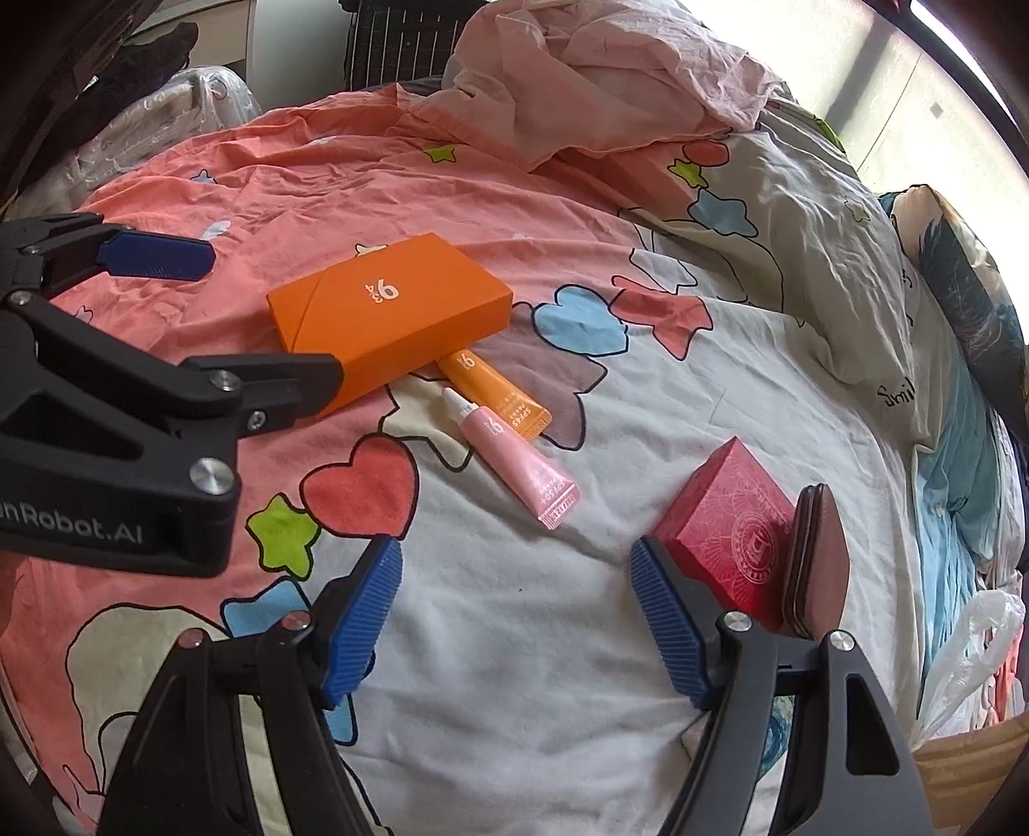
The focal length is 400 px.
Would a 34 millimeters slot accommodate the pink tube at x=527, y=471 widthwise?
Options: Yes | No
Yes
What is the depth value of the orange carton at x=402, y=306?
Options: 39 millimeters | 156 millimeters | 78 millimeters | 19 millimeters
156 millimeters
How long is the pink tube at x=527, y=471 in actual size?
Options: 74 millimeters | 127 millimeters
74 millimeters
From the camera, how far is the small orange tube at x=469, y=373?
Options: 361 millimeters | 175 millimeters
175 millimeters
